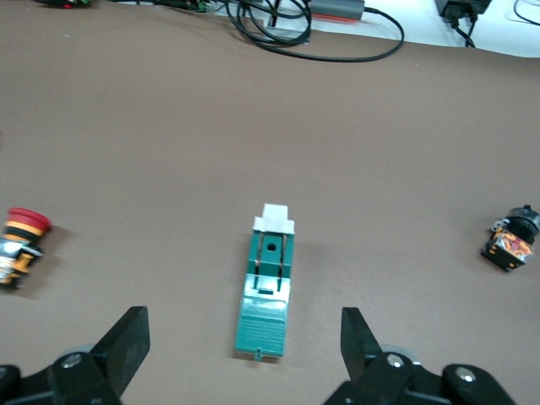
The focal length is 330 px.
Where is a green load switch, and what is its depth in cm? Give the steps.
Pixel: (261, 329)
Endpoints: (258, 360), (273, 204)
Apparent size = sqrt((273 - 258)^2 + (360 - 204)^2) = 157 px
Real size: about 14.1 cm
Distance from the camera = focal length * real size / apparent size = 330 * 14.1 / 157 = 29.6 cm
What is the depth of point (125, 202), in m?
0.376
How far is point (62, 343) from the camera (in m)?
0.300
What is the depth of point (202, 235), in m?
0.360
